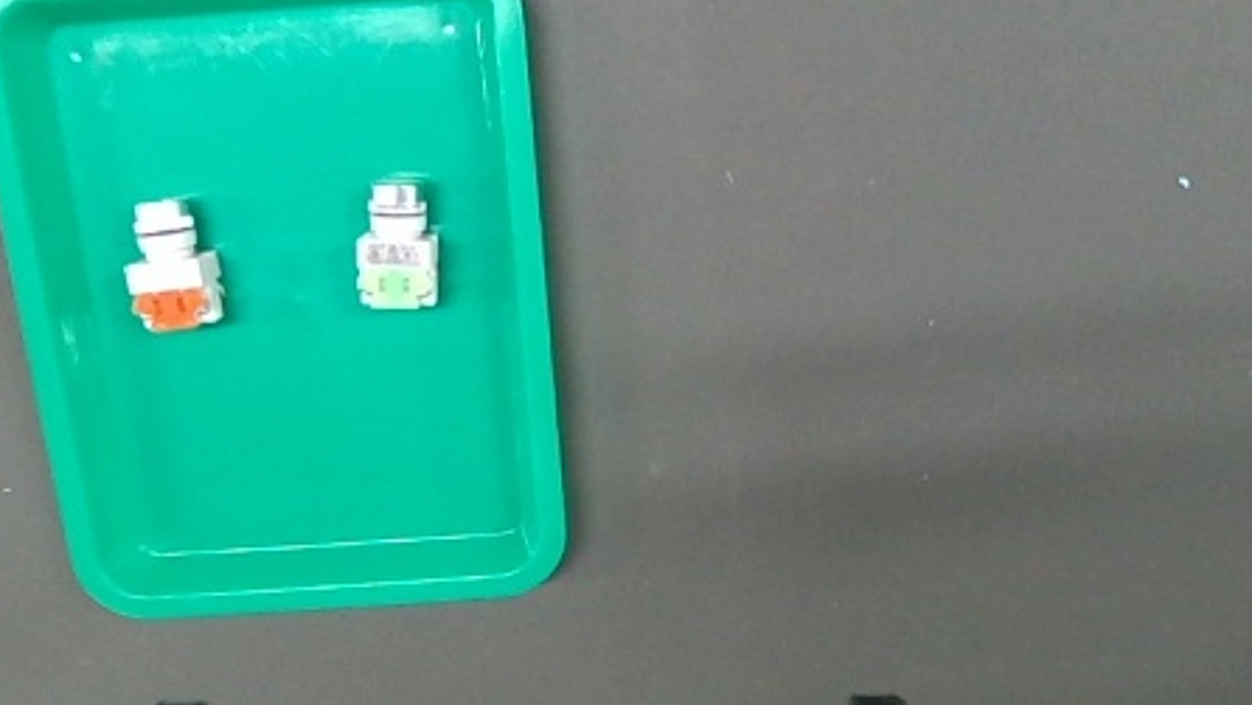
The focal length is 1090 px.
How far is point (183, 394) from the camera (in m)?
0.581
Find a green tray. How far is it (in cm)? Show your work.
Position in the image: (318, 447)
Opposite edges: (19, 301), (542, 262)
Apparent span = sqrt((542 - 19)^2 + (301 - 262)^2) = 524 px
True span: about 26.3 cm
Distance from the camera = focal length * true span / apparent span = 1090 * 26.3 / 524 = 54.7 cm
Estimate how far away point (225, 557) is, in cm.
60.1
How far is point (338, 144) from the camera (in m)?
0.549
